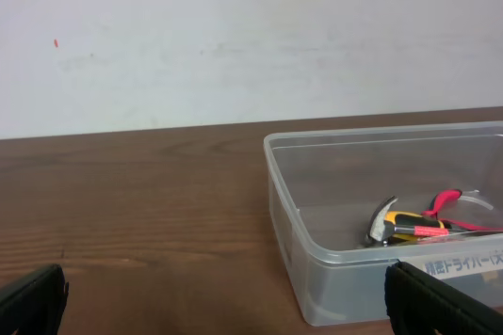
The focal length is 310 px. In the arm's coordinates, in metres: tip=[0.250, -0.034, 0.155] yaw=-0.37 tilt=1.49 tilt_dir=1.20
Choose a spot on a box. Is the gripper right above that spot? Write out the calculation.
Box: at (338, 169)
Going straight down, the gripper lands: below the image
Gap right in the image ≈ 0.124 m
Gap up in the image ≈ 0.251 m
Image right, in the arm's axes = (cos(yaw), sin(yaw)) = (cos(-0.37), sin(-0.37)) = (0.932, -0.362)
Image up, in the arm's axes = (-sin(yaw), cos(yaw)) = (0.362, 0.932)
Move = gap right * image right + gap up * image up = 0.124 * (0.932, -0.362) + 0.251 * (0.362, 0.932) = (0.206, 0.189) m
Goal = tip + move = (0.250, -0.034) + (0.206, 0.189) = (0.456, 0.155) m
Distance to move = sqrt(0.206^2 + 0.189^2) = 0.280 m
Lined up (within 0.02 m)? 0.280 >= 0.02, so no
